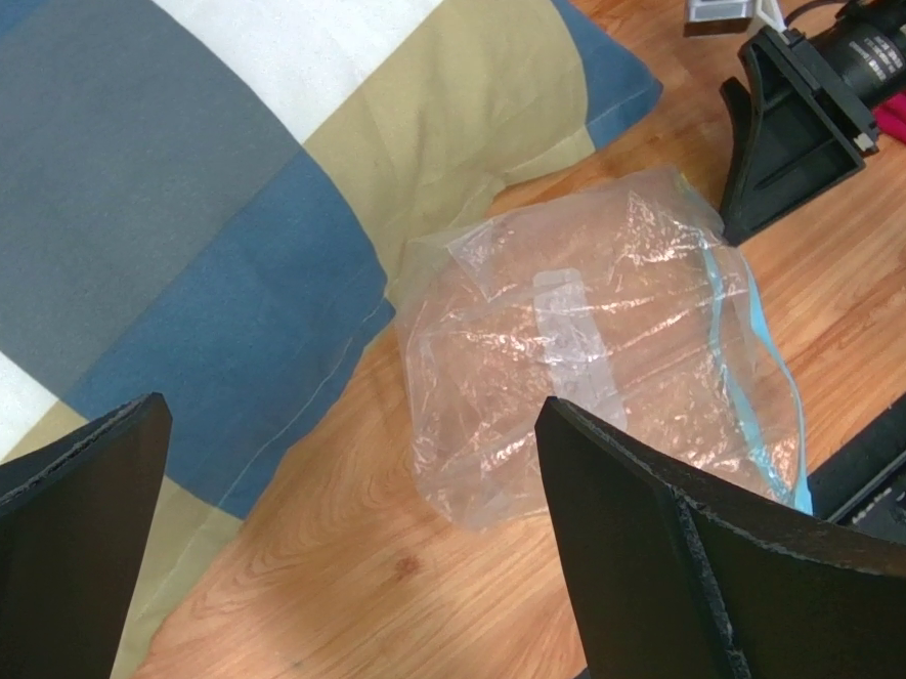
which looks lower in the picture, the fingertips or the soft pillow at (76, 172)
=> the fingertips
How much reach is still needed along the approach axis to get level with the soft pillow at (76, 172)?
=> 15.9 cm
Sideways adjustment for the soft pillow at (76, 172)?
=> left: 12.4 cm
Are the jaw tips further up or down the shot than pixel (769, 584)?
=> up
